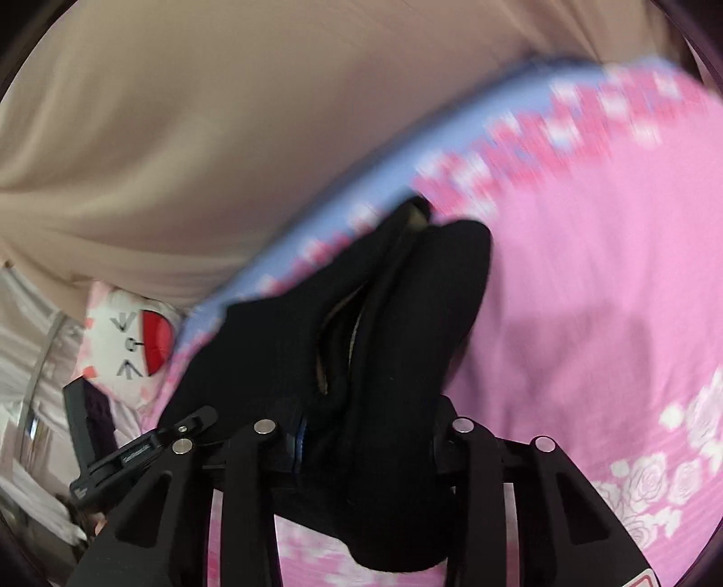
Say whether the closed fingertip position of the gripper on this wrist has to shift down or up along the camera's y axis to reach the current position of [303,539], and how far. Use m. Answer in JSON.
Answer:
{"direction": "down", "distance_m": 0.124}

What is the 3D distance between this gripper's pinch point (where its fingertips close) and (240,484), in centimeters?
8.3

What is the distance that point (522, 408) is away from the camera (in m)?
0.123

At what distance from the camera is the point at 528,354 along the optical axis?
13.7cm

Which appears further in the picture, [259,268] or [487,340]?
[259,268]

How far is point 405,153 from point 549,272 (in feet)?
0.821

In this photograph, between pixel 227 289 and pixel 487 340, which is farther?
pixel 227 289

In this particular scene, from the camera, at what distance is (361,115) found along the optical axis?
0.794 ft

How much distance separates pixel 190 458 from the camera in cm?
6.0

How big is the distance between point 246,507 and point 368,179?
0.377 meters

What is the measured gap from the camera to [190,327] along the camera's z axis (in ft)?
1.853

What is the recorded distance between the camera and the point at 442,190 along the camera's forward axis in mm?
261

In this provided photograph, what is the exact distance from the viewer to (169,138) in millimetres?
204

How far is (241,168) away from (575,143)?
355 mm

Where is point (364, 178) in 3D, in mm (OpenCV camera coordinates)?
(1, -174, 353)

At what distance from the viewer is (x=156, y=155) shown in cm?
21.5

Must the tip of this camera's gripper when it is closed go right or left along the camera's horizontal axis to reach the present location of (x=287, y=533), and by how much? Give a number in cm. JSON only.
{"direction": "left", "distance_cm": 5.7}

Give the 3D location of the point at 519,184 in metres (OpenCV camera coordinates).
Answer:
(0.138, -0.108, 0.202)

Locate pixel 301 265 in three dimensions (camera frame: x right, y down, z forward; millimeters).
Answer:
(-83, -53, 362)

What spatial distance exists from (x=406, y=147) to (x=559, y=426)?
13.19 inches

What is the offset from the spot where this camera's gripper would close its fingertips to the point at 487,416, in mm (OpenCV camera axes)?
(66, 23, 3)

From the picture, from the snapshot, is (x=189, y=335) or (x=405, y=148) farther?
(x=189, y=335)

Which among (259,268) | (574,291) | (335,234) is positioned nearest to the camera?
(574,291)

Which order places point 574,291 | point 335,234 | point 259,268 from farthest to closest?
point 259,268
point 335,234
point 574,291

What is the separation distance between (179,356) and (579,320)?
676 millimetres

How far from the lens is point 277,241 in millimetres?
436

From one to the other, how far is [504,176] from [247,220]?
1.063 ft
